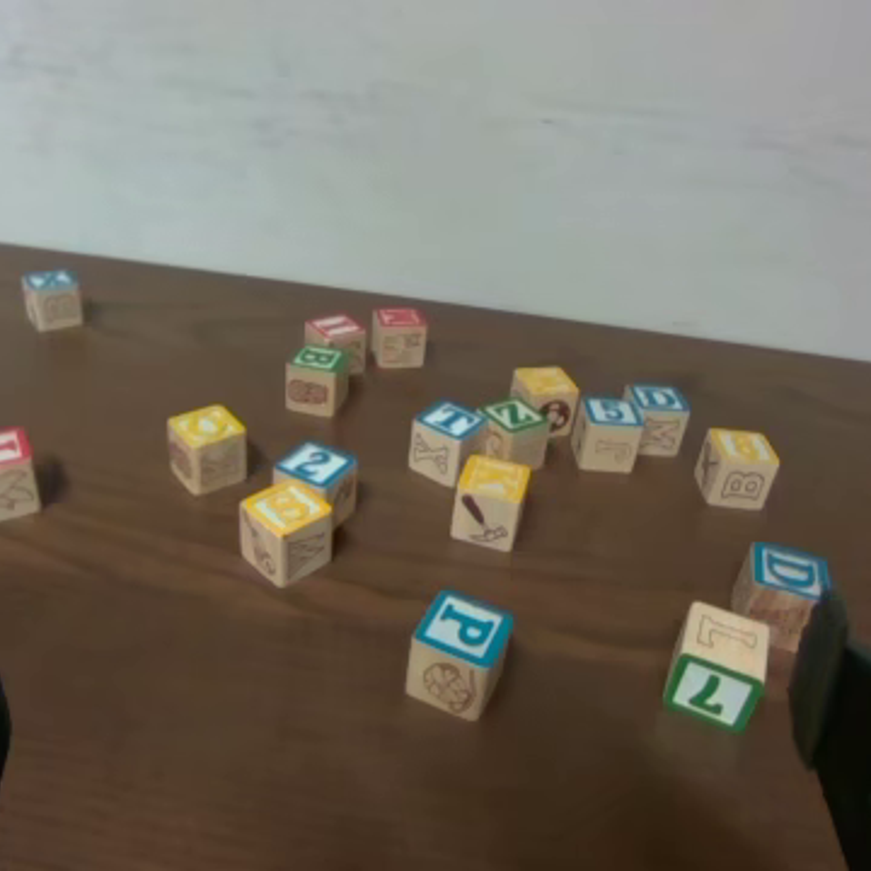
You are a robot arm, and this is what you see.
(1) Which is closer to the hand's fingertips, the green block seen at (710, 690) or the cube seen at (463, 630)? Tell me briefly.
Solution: The closer one is the cube.
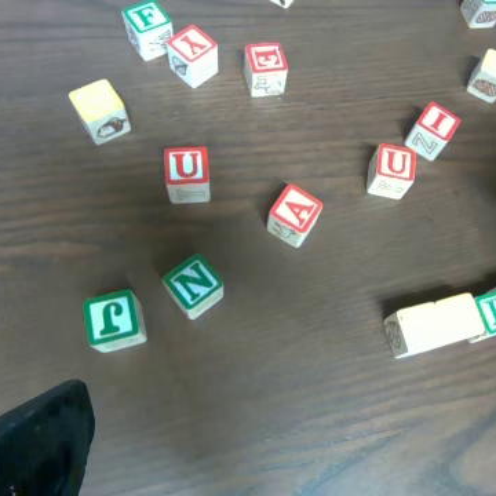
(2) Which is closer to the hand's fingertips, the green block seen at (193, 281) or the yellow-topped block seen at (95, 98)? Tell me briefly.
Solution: The closer one is the green block.
